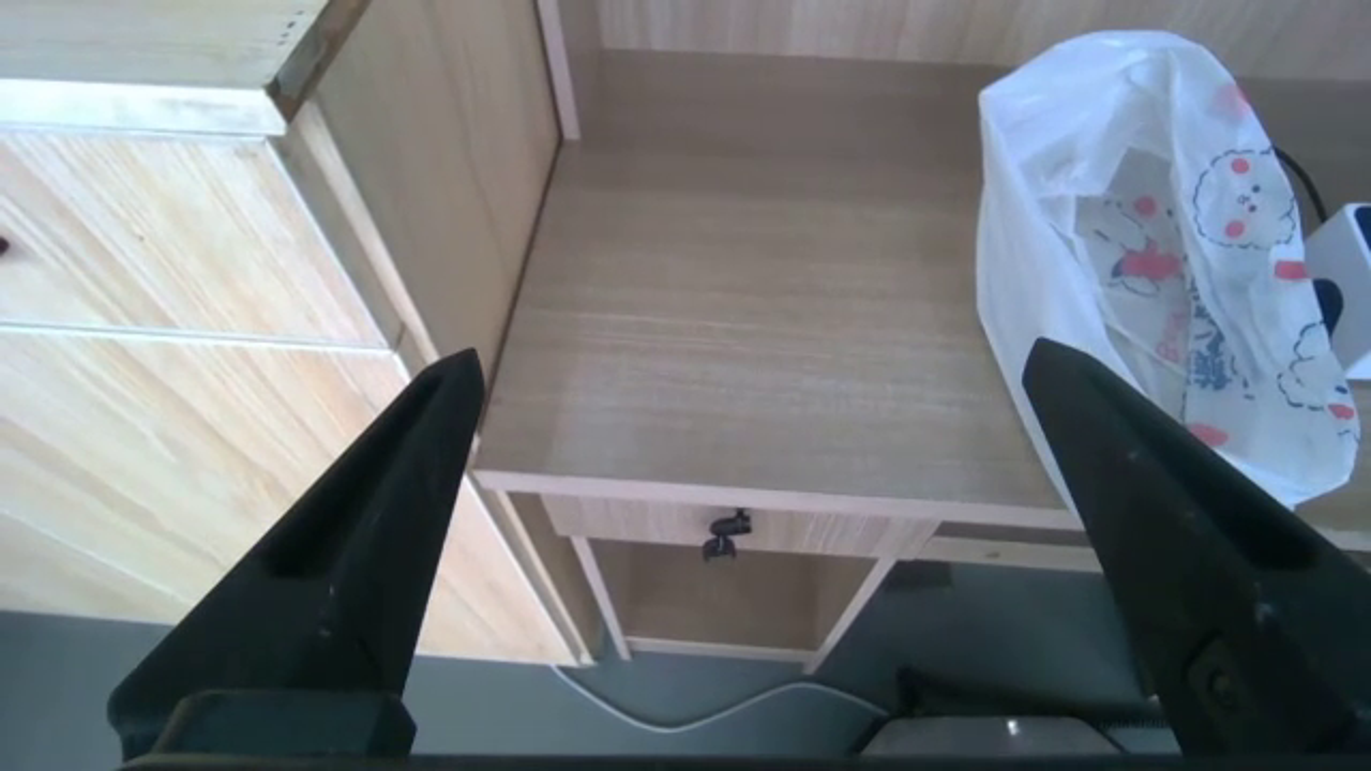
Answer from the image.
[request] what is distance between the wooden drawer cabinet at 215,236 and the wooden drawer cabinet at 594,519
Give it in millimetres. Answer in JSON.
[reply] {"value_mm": 306}
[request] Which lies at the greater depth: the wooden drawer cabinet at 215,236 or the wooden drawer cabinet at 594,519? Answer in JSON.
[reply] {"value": "wooden drawer cabinet at 594,519"}
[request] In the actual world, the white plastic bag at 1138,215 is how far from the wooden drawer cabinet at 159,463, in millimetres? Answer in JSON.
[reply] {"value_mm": 740}
